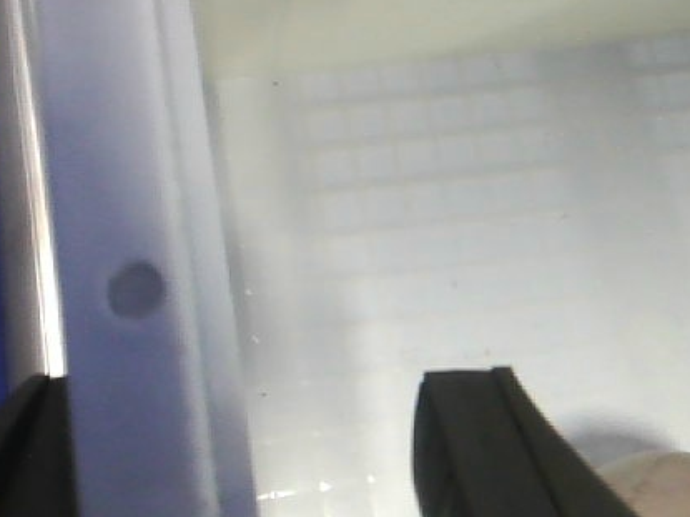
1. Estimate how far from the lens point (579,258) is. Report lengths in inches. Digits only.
13.7
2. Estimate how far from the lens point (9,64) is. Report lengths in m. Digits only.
0.315
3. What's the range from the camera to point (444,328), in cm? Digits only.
32.9
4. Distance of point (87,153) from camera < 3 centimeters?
nope
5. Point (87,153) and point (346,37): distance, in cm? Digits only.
22.9
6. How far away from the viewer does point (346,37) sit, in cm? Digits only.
29.7
